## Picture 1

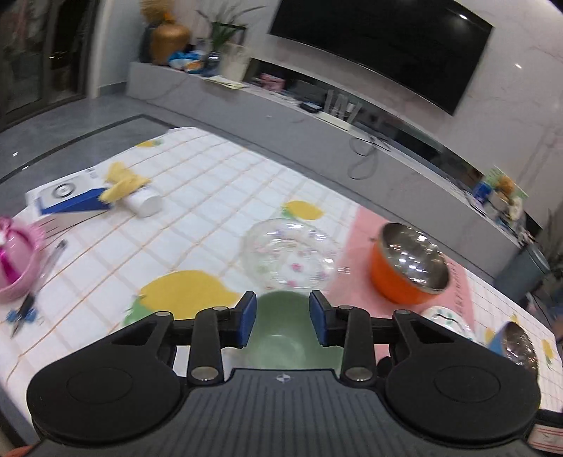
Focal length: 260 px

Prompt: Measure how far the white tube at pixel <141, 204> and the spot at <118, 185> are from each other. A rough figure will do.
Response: 4 cm.

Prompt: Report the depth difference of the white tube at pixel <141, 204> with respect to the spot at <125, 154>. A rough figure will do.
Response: -10 cm.

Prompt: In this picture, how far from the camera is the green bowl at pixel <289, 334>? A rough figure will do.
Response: 24 cm.

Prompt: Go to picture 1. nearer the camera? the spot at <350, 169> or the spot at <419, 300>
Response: The spot at <419, 300>.

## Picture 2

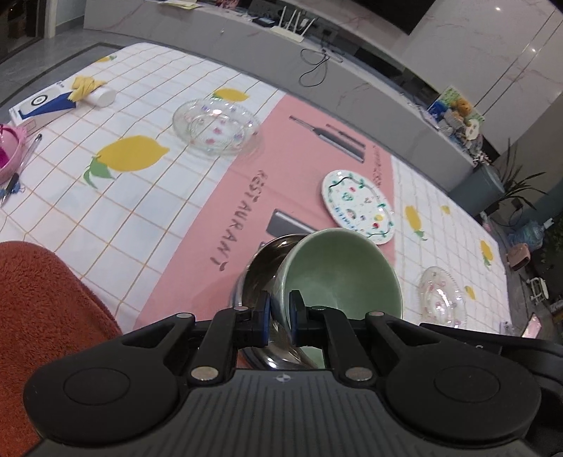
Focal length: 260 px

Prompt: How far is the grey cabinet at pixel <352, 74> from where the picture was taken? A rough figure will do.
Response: 119 cm.

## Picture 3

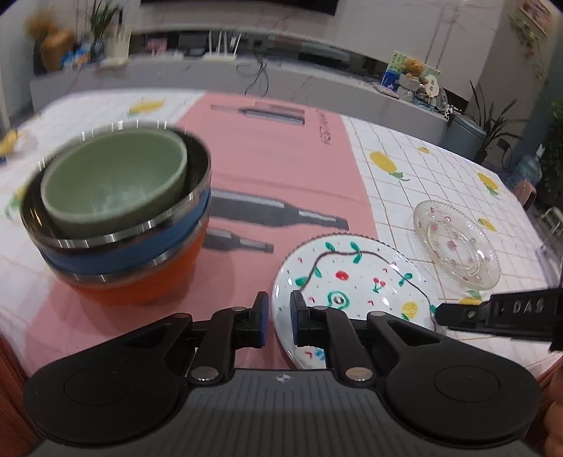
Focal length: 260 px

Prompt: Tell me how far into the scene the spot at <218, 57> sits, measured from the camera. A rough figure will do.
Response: 118 cm.

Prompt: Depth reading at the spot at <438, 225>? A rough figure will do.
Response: 29 cm.

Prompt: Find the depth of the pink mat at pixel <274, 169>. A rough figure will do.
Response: 31 cm.

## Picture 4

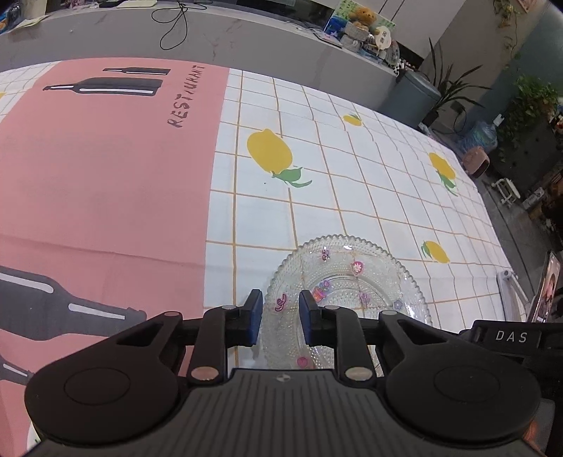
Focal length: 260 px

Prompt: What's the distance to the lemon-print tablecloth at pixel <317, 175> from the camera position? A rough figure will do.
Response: 25 cm.

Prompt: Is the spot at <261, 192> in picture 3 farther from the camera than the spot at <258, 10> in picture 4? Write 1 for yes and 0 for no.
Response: 0

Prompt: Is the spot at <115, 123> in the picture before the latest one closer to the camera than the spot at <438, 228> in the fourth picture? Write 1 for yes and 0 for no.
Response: 0

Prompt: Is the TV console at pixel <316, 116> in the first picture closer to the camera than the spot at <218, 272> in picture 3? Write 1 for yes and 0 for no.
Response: 0

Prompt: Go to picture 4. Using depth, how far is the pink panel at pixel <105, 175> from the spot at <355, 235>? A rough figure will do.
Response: 21 cm.

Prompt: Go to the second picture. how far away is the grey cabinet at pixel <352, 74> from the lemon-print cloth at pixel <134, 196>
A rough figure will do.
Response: 135 cm.

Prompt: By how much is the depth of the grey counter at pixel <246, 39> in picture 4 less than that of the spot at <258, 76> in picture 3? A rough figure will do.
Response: 24 cm.

